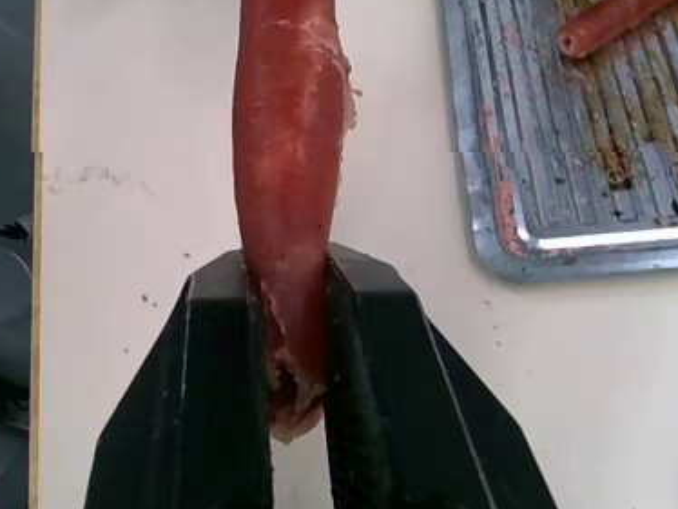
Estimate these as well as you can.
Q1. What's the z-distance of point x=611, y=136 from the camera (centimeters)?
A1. 25.3cm.

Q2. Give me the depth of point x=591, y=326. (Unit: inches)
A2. 9.2in.

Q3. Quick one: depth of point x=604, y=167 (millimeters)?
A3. 249mm.

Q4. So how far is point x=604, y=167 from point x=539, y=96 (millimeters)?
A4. 35mm.

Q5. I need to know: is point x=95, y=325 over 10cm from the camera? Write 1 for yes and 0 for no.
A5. 1

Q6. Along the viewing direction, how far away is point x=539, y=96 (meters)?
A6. 0.264m.

